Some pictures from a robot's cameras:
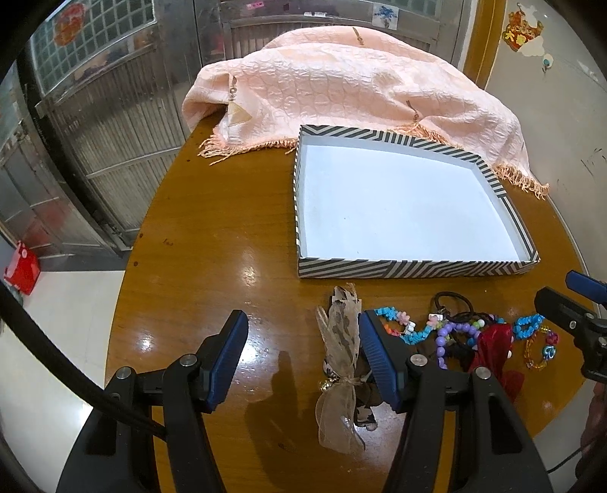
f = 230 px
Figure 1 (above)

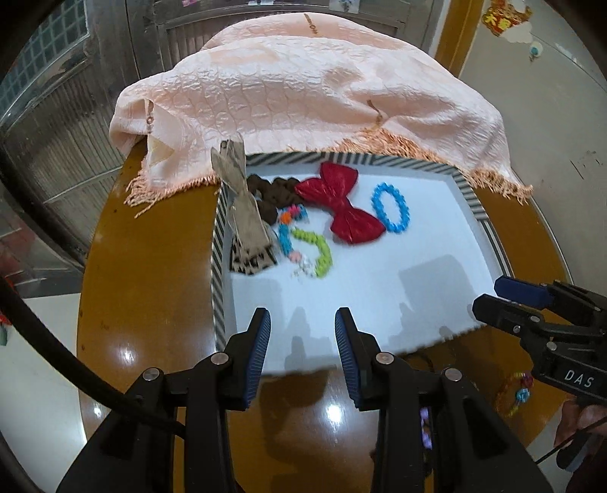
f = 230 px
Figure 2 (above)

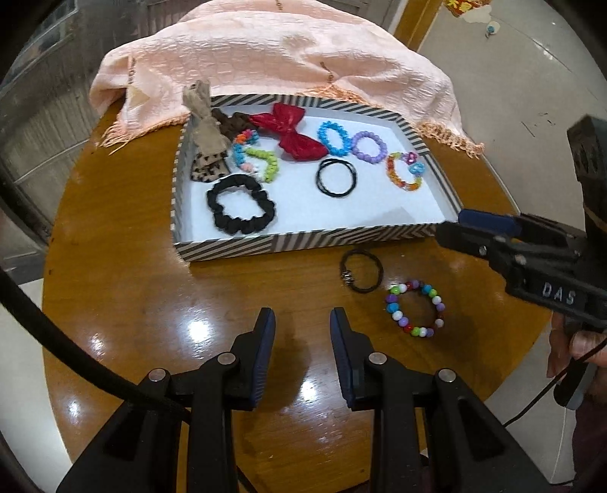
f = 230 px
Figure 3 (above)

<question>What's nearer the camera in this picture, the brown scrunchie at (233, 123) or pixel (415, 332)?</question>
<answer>Pixel (415, 332).</answer>
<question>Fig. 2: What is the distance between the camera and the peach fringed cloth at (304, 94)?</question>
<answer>271 mm.</answer>
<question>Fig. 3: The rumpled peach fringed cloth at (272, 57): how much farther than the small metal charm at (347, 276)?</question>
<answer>68 mm.</answer>
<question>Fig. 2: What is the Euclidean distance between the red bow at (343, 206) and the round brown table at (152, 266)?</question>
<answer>216 mm.</answer>
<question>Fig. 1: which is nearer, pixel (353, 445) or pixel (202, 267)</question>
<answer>Pixel (353, 445).</answer>
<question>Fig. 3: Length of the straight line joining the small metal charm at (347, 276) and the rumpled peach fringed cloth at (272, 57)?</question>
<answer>363 mm.</answer>
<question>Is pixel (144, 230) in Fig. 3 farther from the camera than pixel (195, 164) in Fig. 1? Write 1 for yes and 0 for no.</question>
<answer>0</answer>
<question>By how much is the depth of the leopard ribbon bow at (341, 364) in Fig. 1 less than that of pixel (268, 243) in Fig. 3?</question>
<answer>38 mm.</answer>
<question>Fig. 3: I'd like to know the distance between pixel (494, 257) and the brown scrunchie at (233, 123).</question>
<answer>290 mm.</answer>
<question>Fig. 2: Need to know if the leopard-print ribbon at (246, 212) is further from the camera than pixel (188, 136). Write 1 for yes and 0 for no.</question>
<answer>0</answer>
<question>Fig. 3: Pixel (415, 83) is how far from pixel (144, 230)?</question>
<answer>498 mm.</answer>
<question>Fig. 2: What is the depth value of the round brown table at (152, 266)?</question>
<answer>214 mm.</answer>
